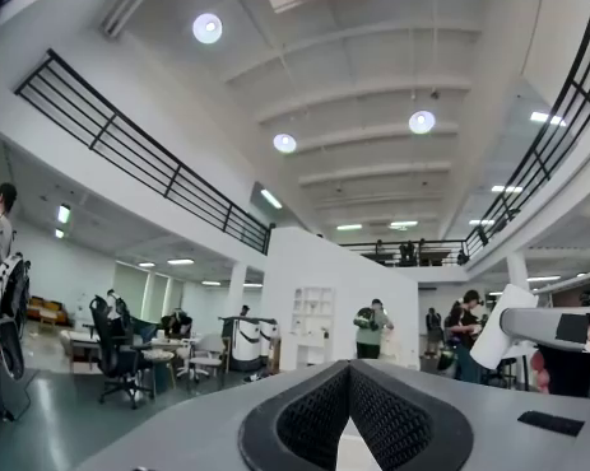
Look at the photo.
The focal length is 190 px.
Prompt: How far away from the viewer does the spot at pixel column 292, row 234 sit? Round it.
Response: 514 centimetres

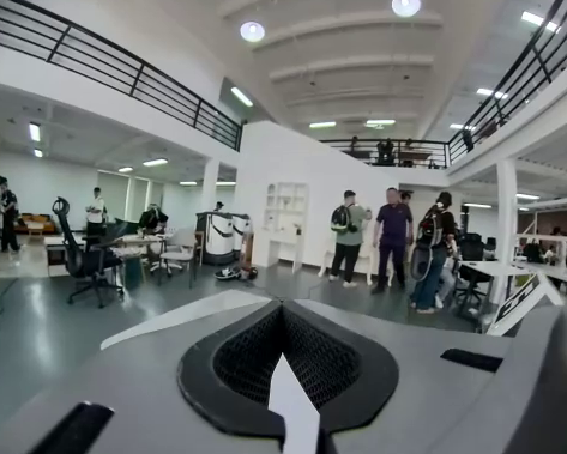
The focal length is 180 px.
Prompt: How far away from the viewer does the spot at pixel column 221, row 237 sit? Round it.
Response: 332 centimetres

